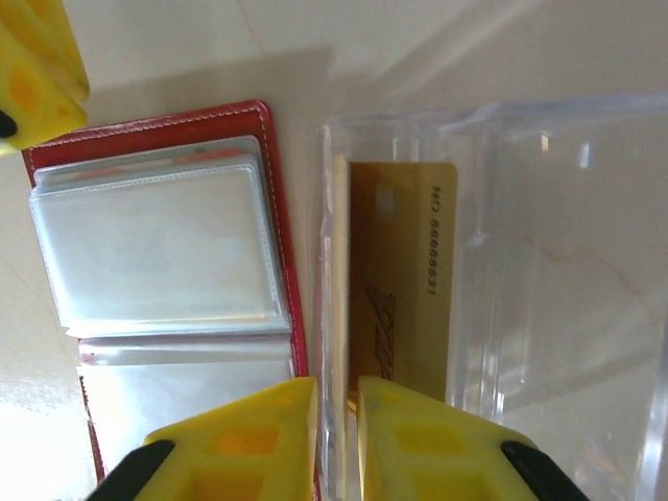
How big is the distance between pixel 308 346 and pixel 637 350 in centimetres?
10.8

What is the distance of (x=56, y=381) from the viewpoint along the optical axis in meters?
0.187

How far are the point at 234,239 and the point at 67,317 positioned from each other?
81mm

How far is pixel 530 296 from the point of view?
0.132m

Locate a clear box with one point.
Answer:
(564, 261)

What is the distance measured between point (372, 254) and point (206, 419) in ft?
0.189

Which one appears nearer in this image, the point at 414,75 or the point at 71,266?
the point at 414,75

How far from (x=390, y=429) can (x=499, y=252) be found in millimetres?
83

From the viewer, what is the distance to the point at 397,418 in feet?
0.232

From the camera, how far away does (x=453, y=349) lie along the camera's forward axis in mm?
141

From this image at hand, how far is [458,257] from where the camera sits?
0.134 meters

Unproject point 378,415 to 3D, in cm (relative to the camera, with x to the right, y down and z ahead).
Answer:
(0.8, 2.9, 7.1)

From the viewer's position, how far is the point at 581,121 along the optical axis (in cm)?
11.8

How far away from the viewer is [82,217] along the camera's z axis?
0.491ft

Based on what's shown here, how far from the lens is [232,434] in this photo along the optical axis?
71mm

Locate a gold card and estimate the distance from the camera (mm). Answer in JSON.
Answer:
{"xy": [402, 271], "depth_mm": 101}

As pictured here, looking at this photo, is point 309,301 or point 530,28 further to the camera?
point 309,301

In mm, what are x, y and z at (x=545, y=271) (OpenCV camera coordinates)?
(68, 7, 129)

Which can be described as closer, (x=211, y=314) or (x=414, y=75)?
(x=414, y=75)
